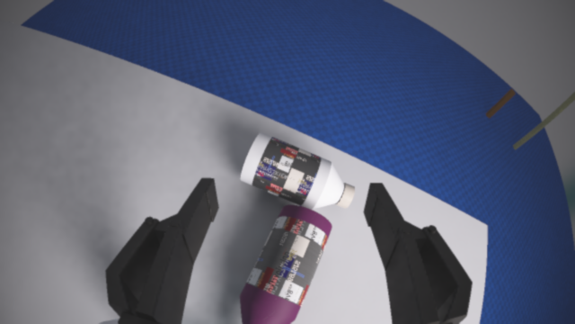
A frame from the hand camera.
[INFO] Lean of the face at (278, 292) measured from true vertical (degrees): 89
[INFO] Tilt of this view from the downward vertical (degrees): 32
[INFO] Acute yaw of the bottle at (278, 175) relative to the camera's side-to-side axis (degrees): 20
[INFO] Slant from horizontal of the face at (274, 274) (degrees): 22
